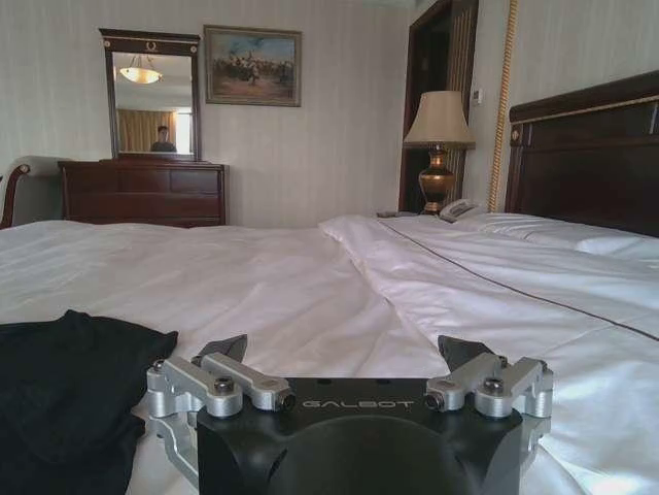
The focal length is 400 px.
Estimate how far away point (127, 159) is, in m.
3.330
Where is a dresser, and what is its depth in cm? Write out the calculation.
Pixel: (106, 191)
Edges: (63, 189), (225, 195)
Size in pixels = sqrt((225 - 63)^2 + (195 - 189)^2) = 162 px
True size: about 116.2 cm
Depth = focal length * true size / size in pixels = 400 * 116.2 / 162 = 286.9 cm
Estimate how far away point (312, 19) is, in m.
3.387
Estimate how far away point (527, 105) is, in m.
1.866
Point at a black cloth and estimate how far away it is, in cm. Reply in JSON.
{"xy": [72, 370], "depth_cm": 47.6}
